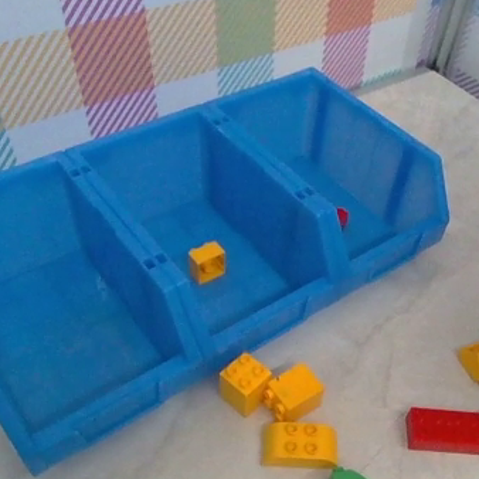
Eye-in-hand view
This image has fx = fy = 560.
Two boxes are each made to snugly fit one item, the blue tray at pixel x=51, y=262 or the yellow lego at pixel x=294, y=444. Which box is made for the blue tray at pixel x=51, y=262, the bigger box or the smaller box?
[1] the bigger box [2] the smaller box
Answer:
1
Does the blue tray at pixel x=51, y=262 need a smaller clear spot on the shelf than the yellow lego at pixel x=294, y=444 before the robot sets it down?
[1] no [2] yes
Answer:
1
